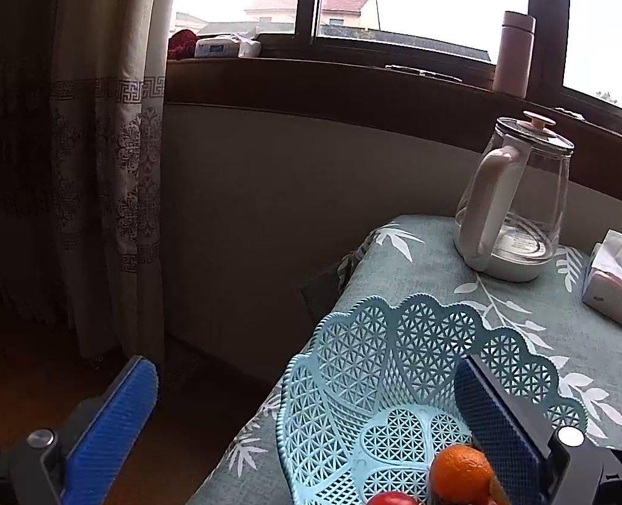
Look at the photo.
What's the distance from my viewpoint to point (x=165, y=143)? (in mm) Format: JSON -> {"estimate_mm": 851}
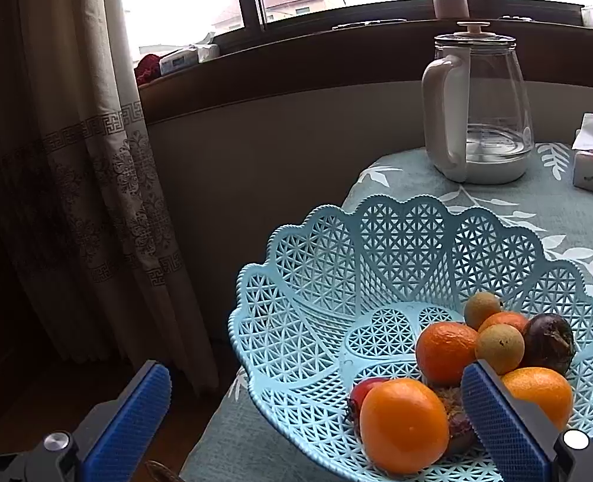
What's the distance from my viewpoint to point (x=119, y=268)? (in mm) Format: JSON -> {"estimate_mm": 975}
